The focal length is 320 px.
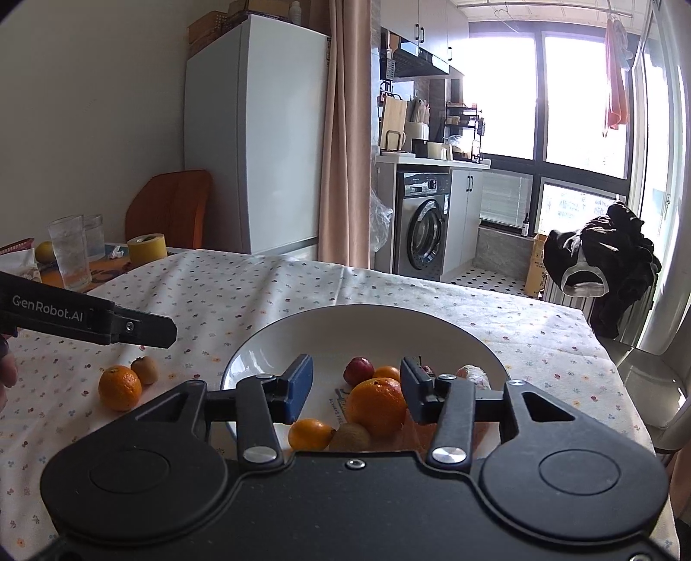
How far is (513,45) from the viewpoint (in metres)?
1.941

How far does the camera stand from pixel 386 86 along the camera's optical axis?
1.511m

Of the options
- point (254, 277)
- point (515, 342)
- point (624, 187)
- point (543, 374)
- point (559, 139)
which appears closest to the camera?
point (543, 374)

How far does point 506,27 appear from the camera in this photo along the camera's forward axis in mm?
1865

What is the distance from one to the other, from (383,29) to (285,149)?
1.004 m

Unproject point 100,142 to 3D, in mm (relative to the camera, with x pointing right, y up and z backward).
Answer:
(-1043, 586, -912)

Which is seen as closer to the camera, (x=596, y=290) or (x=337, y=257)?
(x=596, y=290)

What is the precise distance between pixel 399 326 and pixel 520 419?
0.232m

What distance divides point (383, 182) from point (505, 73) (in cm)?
182.1

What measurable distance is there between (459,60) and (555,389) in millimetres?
2654

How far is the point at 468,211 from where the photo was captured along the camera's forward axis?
2.380 metres

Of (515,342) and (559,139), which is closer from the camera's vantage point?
(515,342)

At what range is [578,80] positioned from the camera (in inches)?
65.73

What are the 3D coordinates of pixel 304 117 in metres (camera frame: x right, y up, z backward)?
(-0.188, 0.622, -1.069)

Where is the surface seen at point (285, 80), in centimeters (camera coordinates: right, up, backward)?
(-24.5, 71.9, -95.2)

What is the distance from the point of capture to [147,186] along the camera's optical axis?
113.9 centimetres

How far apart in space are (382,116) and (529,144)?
1.523 m

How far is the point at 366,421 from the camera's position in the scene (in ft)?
0.632

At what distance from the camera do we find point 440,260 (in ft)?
7.069

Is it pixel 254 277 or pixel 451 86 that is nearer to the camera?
pixel 254 277

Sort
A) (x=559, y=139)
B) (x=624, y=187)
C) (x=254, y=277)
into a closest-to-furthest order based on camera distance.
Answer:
1. (x=254, y=277)
2. (x=624, y=187)
3. (x=559, y=139)

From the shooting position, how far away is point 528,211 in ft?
7.861

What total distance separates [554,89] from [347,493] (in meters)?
2.899
